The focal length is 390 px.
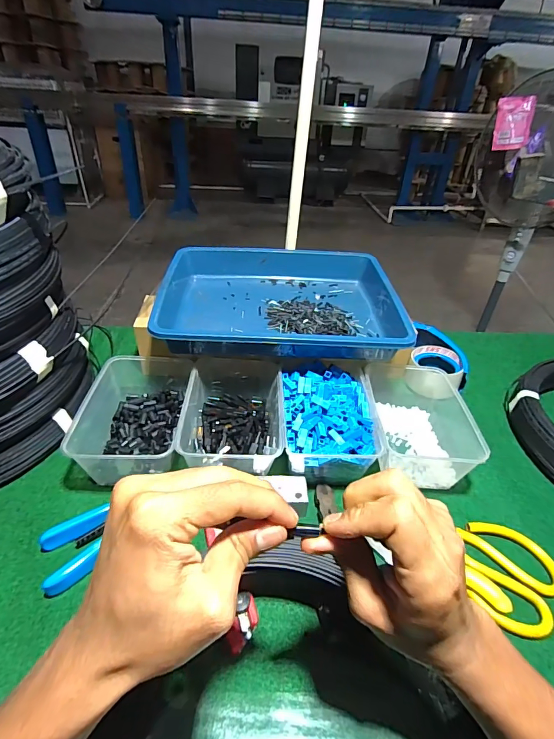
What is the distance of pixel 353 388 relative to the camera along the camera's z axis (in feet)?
1.72

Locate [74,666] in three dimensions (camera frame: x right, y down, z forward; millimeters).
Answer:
(-92, 134, 179)

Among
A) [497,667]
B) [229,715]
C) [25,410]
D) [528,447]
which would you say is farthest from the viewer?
[528,447]

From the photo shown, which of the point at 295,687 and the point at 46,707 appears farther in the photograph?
the point at 295,687

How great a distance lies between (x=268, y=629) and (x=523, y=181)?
760 millimetres

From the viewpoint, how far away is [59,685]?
0.18 meters

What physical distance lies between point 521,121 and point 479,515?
3.816 feet

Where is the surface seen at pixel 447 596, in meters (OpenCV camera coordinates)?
(0.084, 0.112, 0.194)

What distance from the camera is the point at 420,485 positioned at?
476mm

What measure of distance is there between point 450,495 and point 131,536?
0.41m

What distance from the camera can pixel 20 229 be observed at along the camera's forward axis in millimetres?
380

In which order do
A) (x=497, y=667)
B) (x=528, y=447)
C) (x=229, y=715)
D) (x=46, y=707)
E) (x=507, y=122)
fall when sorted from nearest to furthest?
(x=46, y=707)
(x=497, y=667)
(x=229, y=715)
(x=528, y=447)
(x=507, y=122)

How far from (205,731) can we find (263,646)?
6.8cm

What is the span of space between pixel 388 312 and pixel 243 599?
0.42 m

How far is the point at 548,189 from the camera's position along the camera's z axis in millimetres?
655

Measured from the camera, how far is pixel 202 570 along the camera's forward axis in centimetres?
19.0

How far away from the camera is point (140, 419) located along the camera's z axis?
1.729ft

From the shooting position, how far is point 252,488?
20.4cm

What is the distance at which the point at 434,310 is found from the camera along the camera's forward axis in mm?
2278

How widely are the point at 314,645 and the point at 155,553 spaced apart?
9.69 inches

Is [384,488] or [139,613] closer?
[139,613]

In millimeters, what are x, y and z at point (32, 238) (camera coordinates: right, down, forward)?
(-252, -135, 393)

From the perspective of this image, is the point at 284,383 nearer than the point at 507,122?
Yes
